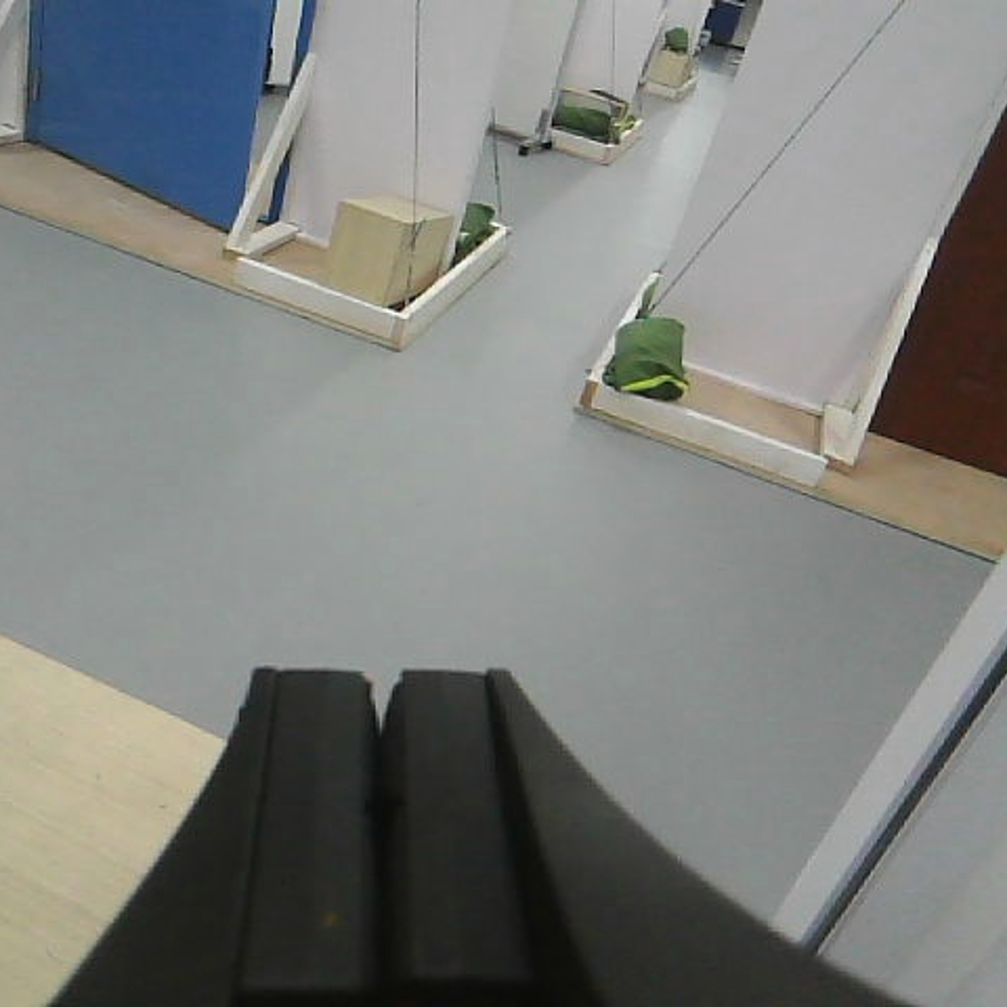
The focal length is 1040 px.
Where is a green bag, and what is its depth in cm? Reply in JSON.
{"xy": [645, 366], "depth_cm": 274.5}
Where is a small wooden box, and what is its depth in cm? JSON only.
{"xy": [374, 267], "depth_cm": 290.9}
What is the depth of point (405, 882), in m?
0.08
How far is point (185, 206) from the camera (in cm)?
344.8
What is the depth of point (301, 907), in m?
0.08
